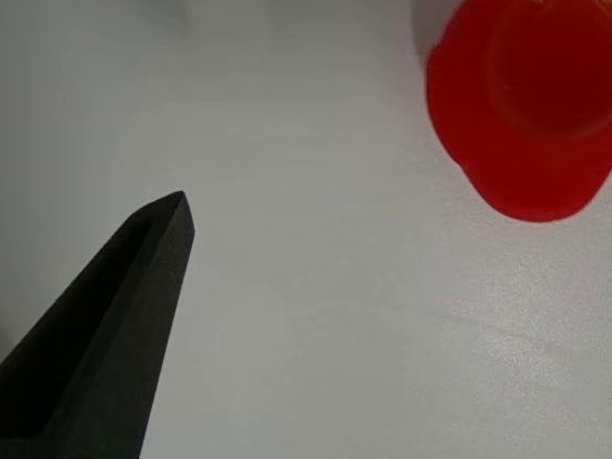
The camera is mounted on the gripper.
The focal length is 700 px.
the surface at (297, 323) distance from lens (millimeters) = 184
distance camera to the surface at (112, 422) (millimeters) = 89
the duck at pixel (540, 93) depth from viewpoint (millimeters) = 114
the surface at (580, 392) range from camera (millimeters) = 181
